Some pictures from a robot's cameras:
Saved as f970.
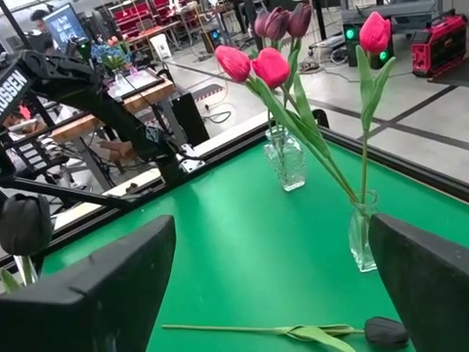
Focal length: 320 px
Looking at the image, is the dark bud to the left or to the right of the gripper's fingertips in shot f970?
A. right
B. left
B
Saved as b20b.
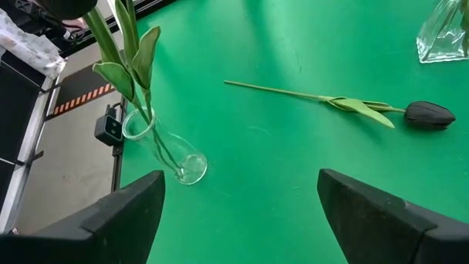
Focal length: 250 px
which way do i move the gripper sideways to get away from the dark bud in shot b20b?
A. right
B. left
B
